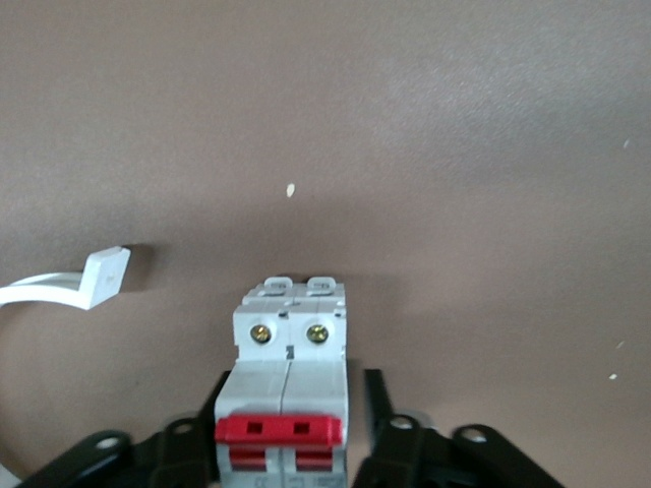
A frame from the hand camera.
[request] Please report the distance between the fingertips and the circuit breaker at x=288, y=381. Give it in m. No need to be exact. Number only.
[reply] 0.06
